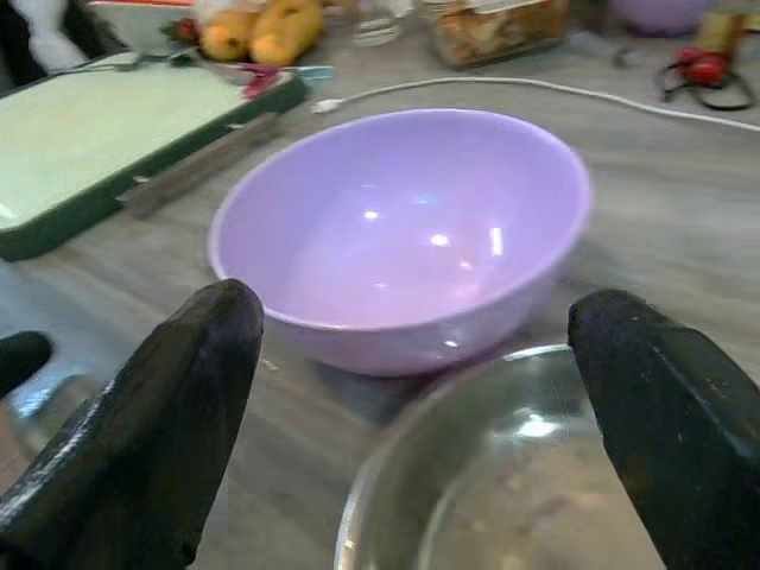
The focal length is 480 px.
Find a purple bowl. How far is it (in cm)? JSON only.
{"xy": [404, 238], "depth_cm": 23.2}
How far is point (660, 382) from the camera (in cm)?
6.8
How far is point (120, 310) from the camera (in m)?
0.264
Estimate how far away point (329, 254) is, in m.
0.229
